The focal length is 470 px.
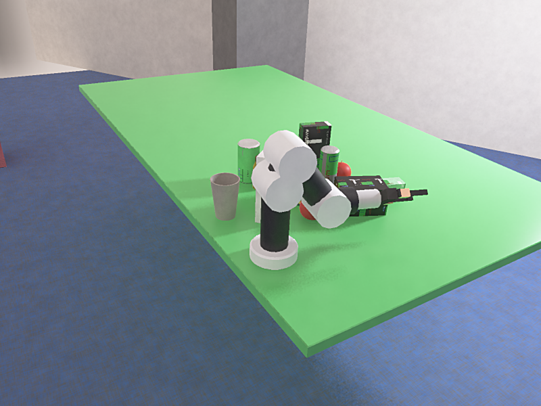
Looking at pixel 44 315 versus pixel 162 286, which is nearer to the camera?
pixel 44 315

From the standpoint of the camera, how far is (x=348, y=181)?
1292 mm

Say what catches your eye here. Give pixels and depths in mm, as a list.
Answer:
- cup (225,195): 1195 mm
- can (247,158): 1387 mm

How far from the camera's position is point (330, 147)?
135.2cm

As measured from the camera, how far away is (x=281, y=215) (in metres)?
1.022

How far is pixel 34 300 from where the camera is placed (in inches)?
76.12

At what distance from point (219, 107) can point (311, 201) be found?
1.120m

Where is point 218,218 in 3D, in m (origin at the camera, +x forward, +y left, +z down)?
(1.246, 0.138, 0.040)

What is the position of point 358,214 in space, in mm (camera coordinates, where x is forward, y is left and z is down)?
(1281, -239, 30)

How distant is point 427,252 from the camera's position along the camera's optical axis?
3.761 ft

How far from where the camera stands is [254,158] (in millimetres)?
1392

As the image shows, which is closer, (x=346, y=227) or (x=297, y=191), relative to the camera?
(x=297, y=191)

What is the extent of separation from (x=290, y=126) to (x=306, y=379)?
950 millimetres

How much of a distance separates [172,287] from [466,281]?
1301mm

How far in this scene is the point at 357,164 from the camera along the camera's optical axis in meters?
1.586

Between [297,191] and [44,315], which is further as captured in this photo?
[44,315]

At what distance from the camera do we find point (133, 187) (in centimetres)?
281.0

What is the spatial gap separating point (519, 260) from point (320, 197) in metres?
1.693
